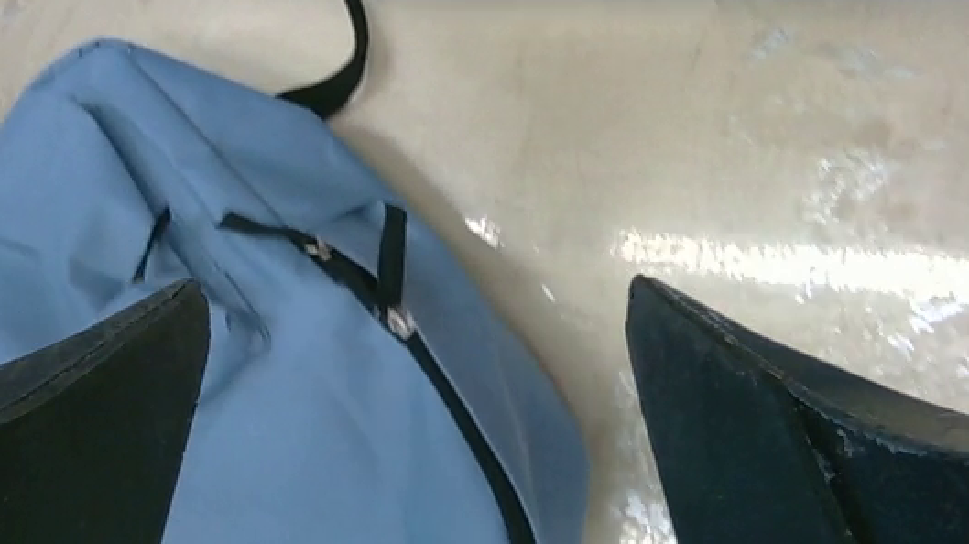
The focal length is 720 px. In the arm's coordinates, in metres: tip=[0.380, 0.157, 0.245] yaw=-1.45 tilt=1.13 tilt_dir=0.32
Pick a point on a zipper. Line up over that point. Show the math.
Zipper: at (380, 295)
Where the gripper would land: (598, 336)
Error right in the picture ≈ -0.067 m
Error up in the picture ≈ 0.012 m
Picture right, in the arm's axes = (cos(yaw), sin(yaw)) = (cos(-1.45), sin(-1.45)) = (0.121, -0.993)
Picture up, in the arm's axes = (-sin(yaw), cos(yaw)) = (0.993, 0.121)
Move = error right × picture right + error up × picture up = -0.067 × (0.121, -0.993) + 0.012 × (0.993, 0.121) = (0.004, 0.068) m
Target = tip + move = (0.380, 0.157) + (0.004, 0.068) = (0.384, 0.225) m
Distance to move = √(0.004² + 0.068²) = 0.068 m
Lined up already (within 0.02 m)? 0.068 ≥ 0.02, so no
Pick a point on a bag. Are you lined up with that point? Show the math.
Bag: at (383, 478)
Where the gripper would land: (598, 336)
Error right in the picture ≈ -0.070 m
Error up in the picture ≈ -0.058 m
Picture right, in the arm's axes = (cos(yaw), sin(yaw)) = (cos(-1.45), sin(-1.45)) = (0.121, -0.993)
Picture up, in the arm's axes = (-sin(yaw), cos(yaw)) = (0.993, 0.121)
Move = error right × picture right + error up × picture up = -0.070 × (0.121, -0.993) + (-0.058) × (0.993, 0.121) = (-0.066, 0.062) m
Target = tip + move = (0.380, 0.157) + (-0.066, 0.062) = (0.314, 0.219) m
Distance to move = √((-0.066)² + 0.062²) = 0.091 m
Lined up (within 0.02 m)? 0.091 ≥ 0.02, so no
